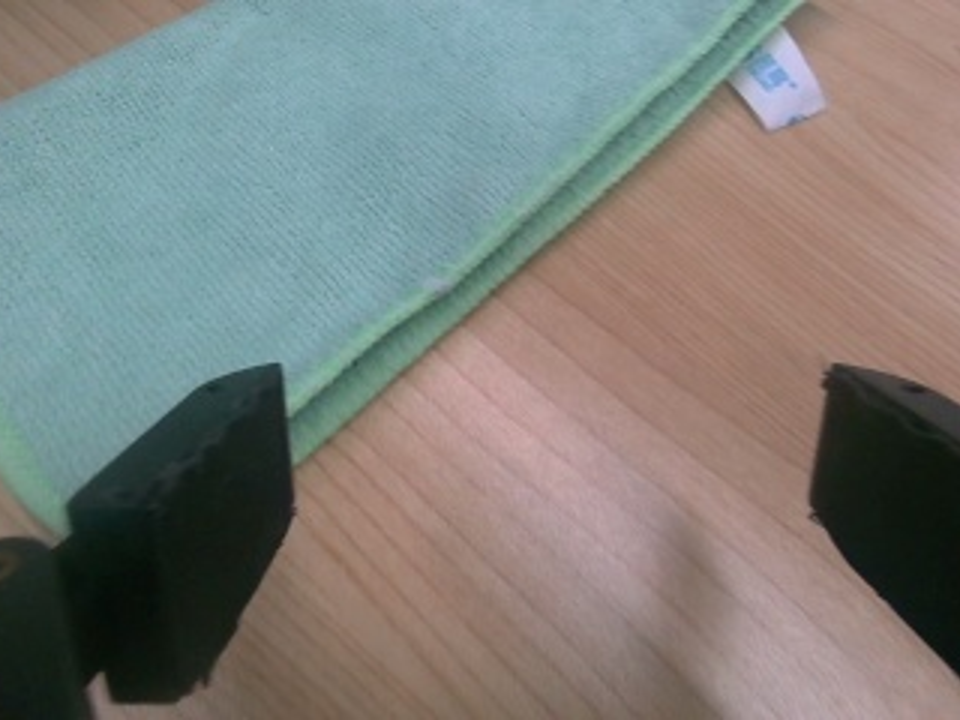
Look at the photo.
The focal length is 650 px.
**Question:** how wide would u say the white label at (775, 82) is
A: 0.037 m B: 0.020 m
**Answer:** B

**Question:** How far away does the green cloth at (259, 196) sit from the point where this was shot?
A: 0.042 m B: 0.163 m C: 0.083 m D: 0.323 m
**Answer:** B

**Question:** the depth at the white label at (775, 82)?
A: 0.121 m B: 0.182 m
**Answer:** B

